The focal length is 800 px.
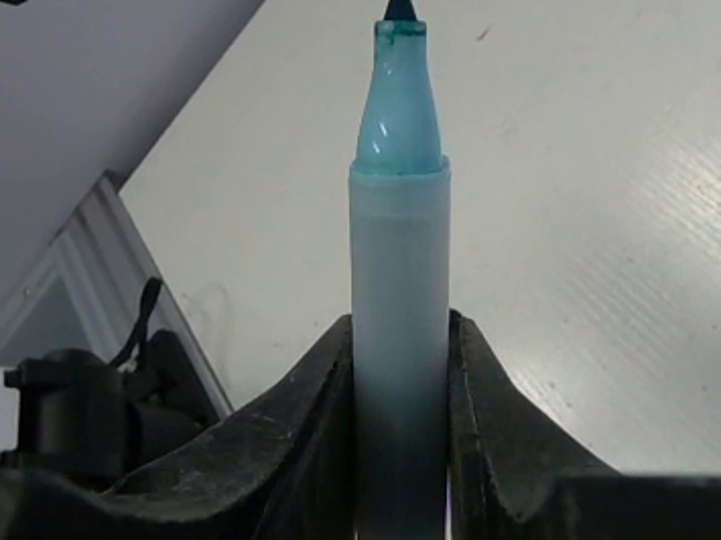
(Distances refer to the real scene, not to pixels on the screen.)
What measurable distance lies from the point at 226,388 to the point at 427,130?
50.8cm

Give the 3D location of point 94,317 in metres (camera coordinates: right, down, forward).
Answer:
(-0.226, 0.040, 0.708)

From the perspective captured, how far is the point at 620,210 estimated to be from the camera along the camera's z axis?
435 millimetres

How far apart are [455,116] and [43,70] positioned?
14.14 inches

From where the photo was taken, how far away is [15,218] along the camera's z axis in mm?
751

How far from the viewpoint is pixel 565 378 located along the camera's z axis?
430 millimetres

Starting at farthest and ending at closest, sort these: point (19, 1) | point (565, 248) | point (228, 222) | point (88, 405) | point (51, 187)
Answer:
point (51, 187), point (228, 222), point (88, 405), point (565, 248), point (19, 1)

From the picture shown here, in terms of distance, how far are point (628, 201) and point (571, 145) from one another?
5.4 centimetres

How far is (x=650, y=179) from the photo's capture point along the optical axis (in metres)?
0.427

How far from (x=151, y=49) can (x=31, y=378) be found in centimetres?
34.6

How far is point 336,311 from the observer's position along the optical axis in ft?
1.790

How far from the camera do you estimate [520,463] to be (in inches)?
3.17

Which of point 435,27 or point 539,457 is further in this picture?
point 435,27

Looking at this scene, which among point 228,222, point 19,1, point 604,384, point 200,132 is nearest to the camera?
point 19,1

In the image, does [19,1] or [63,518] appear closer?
[63,518]

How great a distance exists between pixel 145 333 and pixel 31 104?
22.0 cm

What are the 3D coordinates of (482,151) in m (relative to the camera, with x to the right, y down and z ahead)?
(0.078, -0.076, 0.505)

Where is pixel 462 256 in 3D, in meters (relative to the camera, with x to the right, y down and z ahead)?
(0.064, -0.008, 0.493)

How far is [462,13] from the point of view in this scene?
0.545 meters

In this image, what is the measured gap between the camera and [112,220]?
2.404ft

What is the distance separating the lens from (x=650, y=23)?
451 mm

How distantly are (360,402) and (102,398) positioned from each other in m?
0.427

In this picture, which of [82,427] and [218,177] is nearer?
[82,427]
